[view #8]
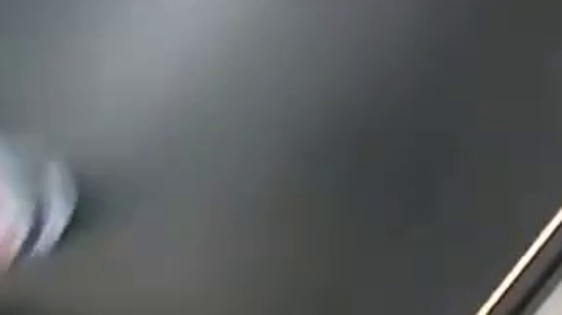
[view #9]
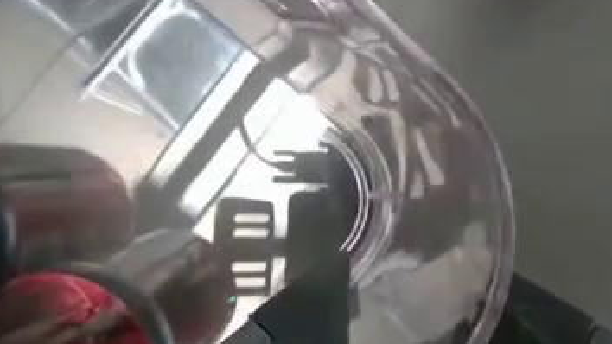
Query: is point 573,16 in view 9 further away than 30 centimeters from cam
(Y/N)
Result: N
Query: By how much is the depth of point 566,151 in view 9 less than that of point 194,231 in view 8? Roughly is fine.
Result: 16 centimeters
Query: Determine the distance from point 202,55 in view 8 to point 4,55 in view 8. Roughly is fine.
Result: around 9 centimeters
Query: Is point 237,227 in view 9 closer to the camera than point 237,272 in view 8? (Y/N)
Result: Y
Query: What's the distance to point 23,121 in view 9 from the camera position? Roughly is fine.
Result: around 19 centimeters
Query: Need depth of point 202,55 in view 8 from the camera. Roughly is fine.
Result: around 33 centimeters
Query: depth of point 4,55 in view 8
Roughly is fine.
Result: around 34 centimeters
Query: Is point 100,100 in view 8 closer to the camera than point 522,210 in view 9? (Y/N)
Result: N
